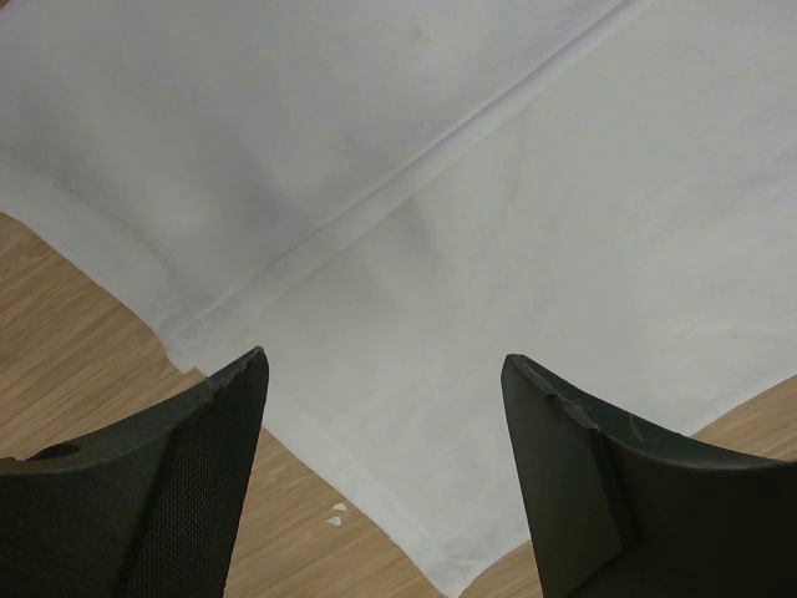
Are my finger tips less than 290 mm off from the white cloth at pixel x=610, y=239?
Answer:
Yes
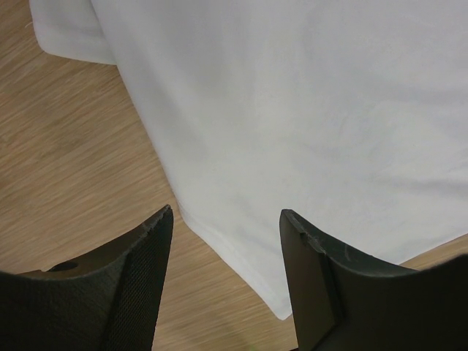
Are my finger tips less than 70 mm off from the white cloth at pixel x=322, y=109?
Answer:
No
